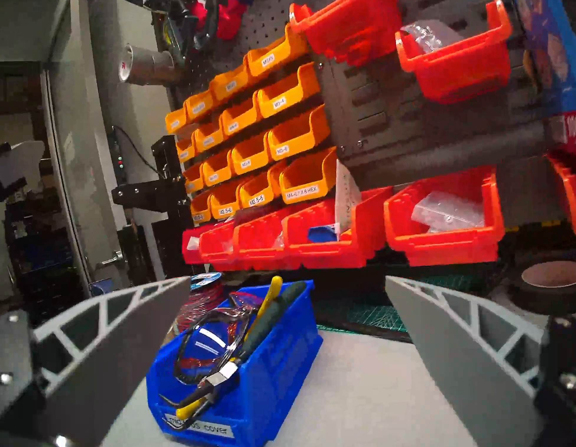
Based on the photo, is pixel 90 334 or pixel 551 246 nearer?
pixel 90 334

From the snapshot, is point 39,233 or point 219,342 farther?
point 39,233

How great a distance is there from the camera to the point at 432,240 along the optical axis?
0.854 ft

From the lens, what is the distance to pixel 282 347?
10.23 inches

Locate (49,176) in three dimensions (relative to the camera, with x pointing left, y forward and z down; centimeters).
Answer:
(326.3, 350.3, -60.5)

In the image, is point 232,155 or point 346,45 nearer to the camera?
point 346,45

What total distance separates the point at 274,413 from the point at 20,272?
14.647 ft

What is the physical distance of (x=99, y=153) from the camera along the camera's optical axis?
3.505ft

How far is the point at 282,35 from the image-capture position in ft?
1.658

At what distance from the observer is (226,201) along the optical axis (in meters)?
0.626

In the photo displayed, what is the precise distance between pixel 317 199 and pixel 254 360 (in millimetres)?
312

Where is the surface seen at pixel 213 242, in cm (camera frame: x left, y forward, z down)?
(13.3, 51.4, 3.5)

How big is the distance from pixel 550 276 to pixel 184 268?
0.668m

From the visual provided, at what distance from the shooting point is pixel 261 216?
19.00 inches

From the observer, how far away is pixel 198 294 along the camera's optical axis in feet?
1.375

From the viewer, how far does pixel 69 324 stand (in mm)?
66

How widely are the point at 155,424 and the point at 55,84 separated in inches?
81.11

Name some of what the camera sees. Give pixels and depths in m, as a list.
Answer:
- blue box (275, 375): 0.243 m
